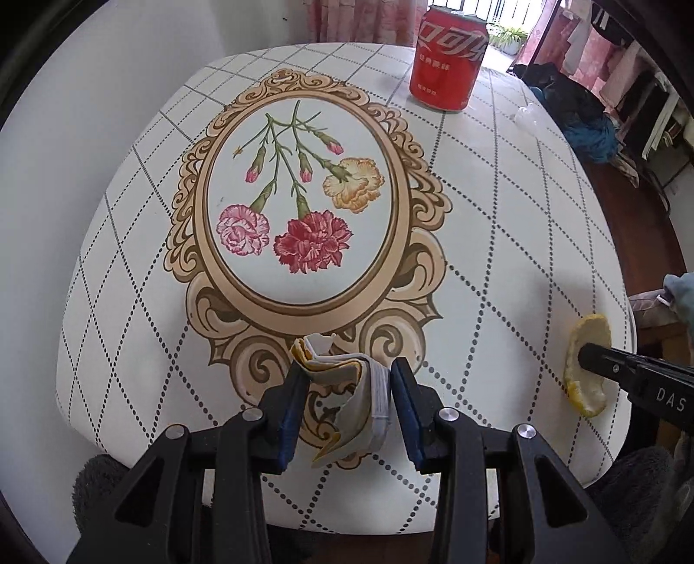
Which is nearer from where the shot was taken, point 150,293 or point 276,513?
point 276,513

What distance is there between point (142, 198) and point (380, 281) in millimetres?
212

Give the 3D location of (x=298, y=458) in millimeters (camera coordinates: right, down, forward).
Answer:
(-27, 85, 116)

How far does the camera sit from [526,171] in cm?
18.3

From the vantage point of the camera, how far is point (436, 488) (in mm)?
110

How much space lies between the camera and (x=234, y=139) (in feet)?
0.61

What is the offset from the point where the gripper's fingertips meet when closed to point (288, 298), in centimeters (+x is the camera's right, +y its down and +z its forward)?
(-3.4, -3.2, 1.3)

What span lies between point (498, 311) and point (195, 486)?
6.60 inches

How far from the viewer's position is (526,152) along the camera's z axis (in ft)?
0.63

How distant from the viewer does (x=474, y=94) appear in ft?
0.73

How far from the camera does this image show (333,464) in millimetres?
116

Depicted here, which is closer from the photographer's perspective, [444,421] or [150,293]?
[444,421]

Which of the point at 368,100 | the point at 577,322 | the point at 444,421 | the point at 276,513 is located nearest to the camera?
the point at 444,421

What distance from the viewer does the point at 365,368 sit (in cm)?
10.9

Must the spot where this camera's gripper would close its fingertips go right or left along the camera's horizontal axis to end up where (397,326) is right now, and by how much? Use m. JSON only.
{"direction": "right", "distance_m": 0.025}

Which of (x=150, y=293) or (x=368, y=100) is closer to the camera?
(x=150, y=293)

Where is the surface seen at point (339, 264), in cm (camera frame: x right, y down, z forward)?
(-0.6, -1.6, 15.0)

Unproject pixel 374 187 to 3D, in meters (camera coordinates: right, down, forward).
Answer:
(0.016, -0.071, 0.168)

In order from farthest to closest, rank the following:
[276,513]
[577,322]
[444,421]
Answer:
[577,322] > [276,513] > [444,421]

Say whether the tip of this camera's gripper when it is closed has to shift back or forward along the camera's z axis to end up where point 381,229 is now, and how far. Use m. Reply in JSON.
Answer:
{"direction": "forward", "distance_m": 0.028}

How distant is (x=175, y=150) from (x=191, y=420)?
0.23 metres

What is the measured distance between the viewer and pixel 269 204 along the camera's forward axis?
16.2 cm

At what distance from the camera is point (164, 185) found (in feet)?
0.56

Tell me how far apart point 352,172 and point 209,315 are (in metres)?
0.13

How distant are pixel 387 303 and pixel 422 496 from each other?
11.1 cm

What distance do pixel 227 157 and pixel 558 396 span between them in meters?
0.30

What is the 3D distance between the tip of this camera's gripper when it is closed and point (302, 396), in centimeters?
4.0
